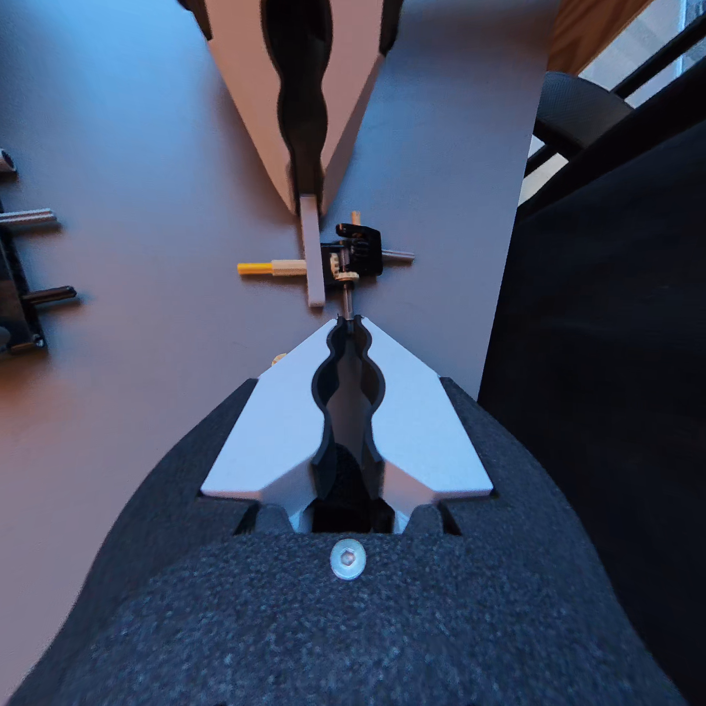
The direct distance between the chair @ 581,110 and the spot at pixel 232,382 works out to 42.4 cm.
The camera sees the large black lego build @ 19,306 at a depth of 10.9 cm.
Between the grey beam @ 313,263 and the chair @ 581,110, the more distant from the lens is the chair.
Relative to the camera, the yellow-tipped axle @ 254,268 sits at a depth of 13.9 cm.
